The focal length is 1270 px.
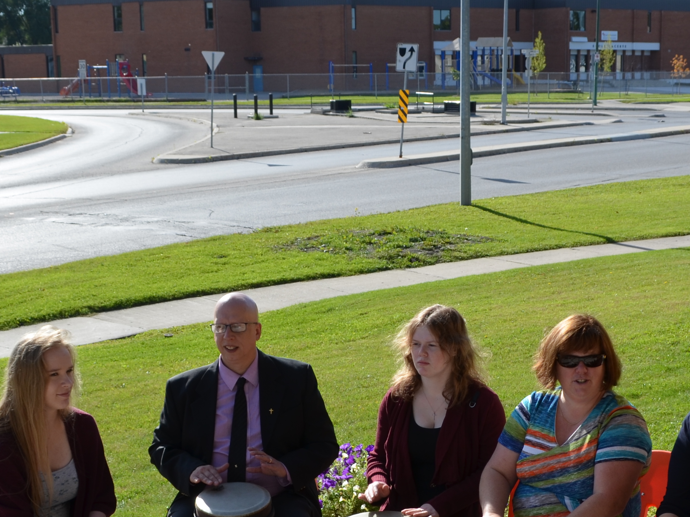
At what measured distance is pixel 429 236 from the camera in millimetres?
20181

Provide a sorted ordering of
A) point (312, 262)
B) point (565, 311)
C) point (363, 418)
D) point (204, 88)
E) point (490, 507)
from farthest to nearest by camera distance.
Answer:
point (204, 88), point (312, 262), point (565, 311), point (363, 418), point (490, 507)

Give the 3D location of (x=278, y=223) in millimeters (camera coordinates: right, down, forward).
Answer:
(-1151, -600, 22783)

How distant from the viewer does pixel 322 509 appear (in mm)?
6290

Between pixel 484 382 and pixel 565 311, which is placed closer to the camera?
pixel 484 382

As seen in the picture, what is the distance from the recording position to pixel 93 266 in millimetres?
18547

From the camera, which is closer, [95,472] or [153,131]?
[95,472]

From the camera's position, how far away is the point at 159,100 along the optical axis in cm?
7543

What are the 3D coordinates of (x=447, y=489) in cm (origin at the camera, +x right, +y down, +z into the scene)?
(42, 94, 512)

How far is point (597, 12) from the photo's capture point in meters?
71.2

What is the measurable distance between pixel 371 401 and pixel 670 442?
2628mm

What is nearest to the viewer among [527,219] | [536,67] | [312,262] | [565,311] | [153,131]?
[565,311]

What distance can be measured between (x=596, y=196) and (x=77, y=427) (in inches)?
851

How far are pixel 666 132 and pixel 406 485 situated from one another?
40907mm

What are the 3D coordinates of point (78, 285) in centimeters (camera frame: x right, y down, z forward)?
(-345, 37, 1695)

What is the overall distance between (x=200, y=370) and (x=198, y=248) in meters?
14.4

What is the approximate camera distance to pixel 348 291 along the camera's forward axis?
1598 centimetres

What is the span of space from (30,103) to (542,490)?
75766 millimetres

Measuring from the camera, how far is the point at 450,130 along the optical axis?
149 ft

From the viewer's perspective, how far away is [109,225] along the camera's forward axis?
920 inches

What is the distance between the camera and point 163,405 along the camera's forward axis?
750 centimetres

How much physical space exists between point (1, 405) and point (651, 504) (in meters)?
2.69

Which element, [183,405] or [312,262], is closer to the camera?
[183,405]
